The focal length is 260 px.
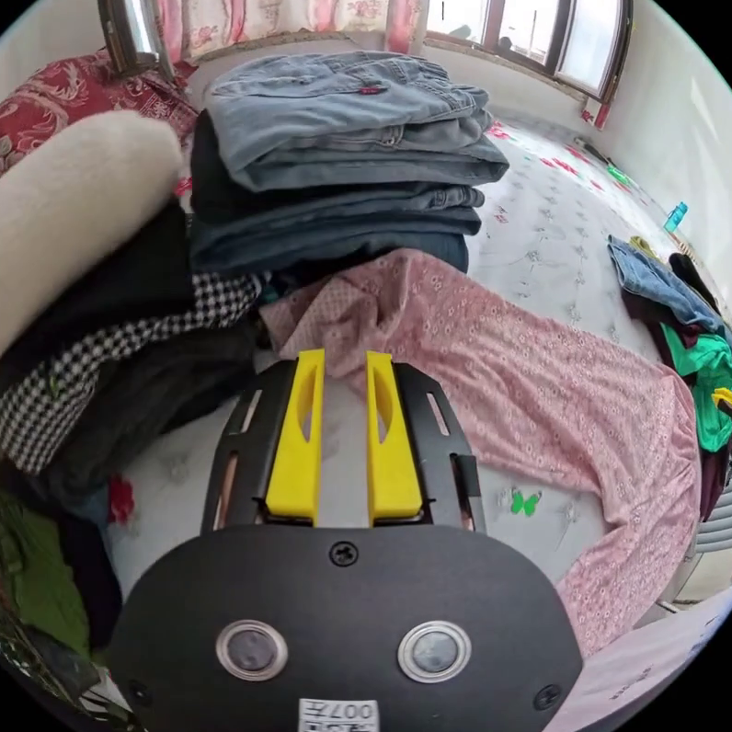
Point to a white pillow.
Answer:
(26, 226)

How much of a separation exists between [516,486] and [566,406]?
0.447 feet

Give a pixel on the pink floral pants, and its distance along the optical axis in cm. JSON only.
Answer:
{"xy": [530, 374], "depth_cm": 31.3}

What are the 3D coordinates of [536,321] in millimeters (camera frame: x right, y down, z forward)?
(264, -65, 348)

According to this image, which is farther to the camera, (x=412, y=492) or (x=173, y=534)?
(x=173, y=534)

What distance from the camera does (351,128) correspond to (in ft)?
0.46

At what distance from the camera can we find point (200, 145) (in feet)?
0.40

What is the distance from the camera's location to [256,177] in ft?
0.46

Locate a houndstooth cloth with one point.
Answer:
[108,346]

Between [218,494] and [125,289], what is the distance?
15.8 centimetres

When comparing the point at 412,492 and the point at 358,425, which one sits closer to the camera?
the point at 412,492

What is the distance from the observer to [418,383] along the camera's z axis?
10.3 centimetres

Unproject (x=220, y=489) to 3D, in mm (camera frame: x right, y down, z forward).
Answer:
(-41, 36, 61)

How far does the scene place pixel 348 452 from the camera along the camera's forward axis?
0.873 feet

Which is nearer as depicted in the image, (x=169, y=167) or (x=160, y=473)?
(x=169, y=167)

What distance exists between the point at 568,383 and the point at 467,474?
35.6 centimetres

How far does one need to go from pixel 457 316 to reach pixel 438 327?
0.03 meters

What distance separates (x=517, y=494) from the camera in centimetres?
25.3

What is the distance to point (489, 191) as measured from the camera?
48.7 centimetres

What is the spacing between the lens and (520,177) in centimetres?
54.3

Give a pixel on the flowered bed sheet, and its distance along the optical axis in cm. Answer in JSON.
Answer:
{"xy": [539, 226], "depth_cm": 45.1}
